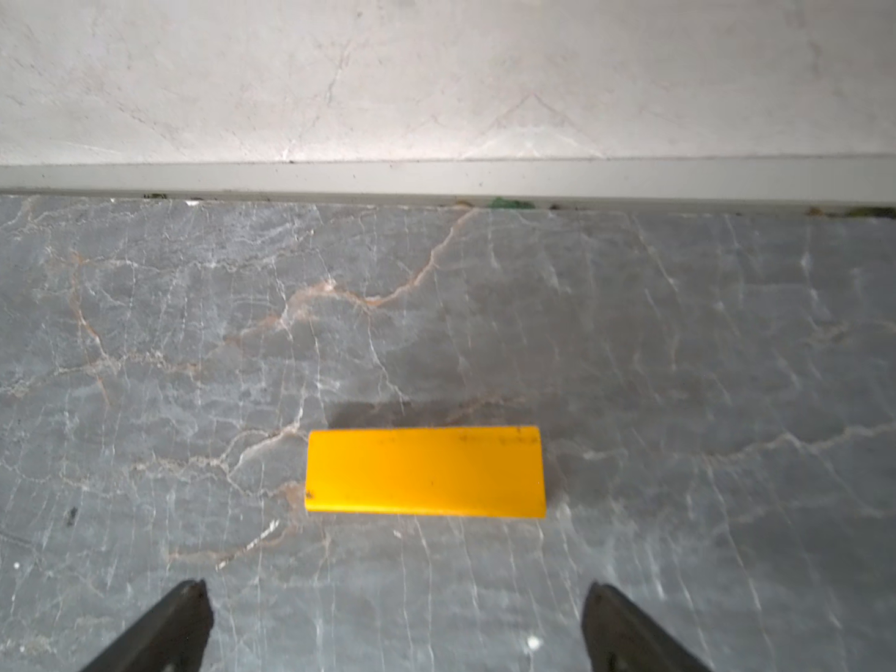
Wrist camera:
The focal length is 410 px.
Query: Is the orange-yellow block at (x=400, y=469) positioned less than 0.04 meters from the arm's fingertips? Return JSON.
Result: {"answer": false}
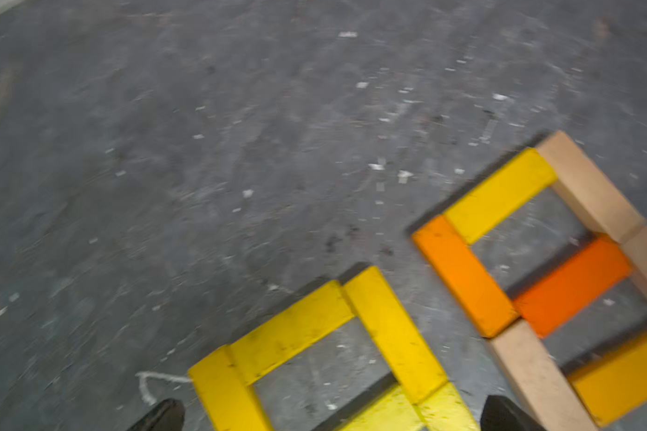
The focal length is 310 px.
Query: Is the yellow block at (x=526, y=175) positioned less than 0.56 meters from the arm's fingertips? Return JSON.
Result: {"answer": true}
